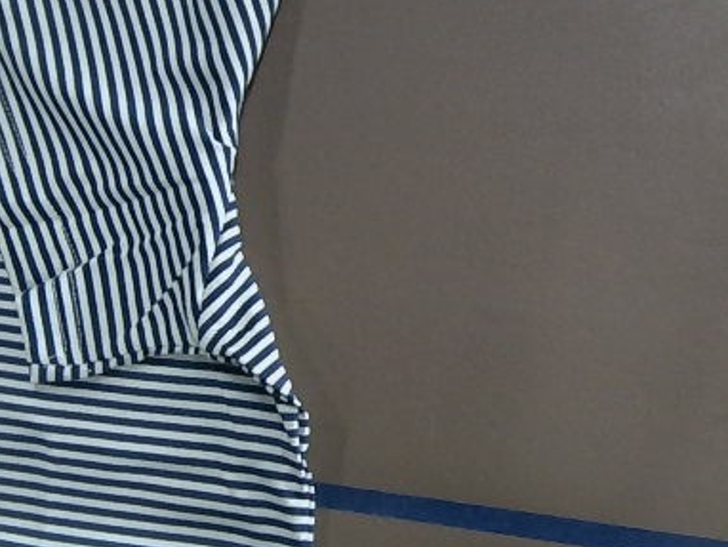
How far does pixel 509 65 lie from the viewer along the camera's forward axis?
0.340 m

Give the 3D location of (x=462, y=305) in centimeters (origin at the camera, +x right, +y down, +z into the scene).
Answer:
(3.7, 1.2, 33.5)

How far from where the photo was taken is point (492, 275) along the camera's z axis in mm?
334

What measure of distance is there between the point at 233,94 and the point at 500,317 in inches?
5.29

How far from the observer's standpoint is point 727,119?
0.323 m

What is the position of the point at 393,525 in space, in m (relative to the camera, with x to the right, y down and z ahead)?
(0.011, 0.096, 0.331)

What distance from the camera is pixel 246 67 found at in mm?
353

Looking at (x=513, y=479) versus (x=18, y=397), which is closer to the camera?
(x=513, y=479)

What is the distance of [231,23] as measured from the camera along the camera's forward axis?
35.7 cm

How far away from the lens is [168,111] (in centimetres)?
35.2

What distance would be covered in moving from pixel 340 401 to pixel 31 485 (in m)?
0.130

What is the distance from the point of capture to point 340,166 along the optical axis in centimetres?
35.0

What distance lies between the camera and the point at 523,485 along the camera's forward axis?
32.4cm

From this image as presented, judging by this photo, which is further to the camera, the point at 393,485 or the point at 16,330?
the point at 16,330

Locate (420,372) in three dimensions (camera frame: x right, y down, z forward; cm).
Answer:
(2.2, 3.8, 33.5)

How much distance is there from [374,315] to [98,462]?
4.88 inches

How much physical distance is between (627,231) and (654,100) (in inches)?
1.97

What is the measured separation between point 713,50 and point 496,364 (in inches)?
5.57

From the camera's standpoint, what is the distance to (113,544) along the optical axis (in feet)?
1.134

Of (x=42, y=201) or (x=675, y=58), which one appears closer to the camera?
(x=675, y=58)

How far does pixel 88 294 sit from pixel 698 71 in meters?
0.249
